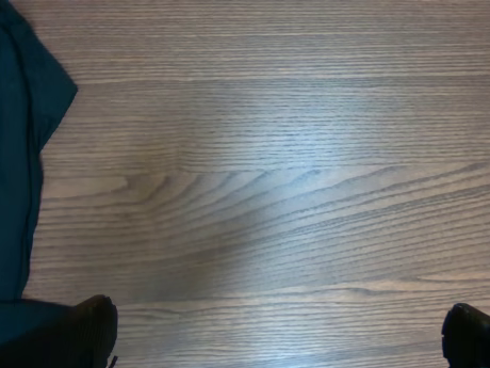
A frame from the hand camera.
[request] Ignoring left-right and up-down, how far ahead of the fingers along the gripper's axis is the dark cloth located at (7, 86)?
Options: 0.111 m | 0.462 m | 0.054 m | 0.226 m
[reply] 0.226 m
[request] Horizontally speaking, is the dark cloth located at (7, 86) right of the tool tip?
Options: No | Yes
[reply] No
[request] Vertical offset of the dark cloth located at (7, 86) w.r.t. gripper axis, end-effector frame.
Options: 0.025 m up | 0.025 m down
[reply] 0.025 m up
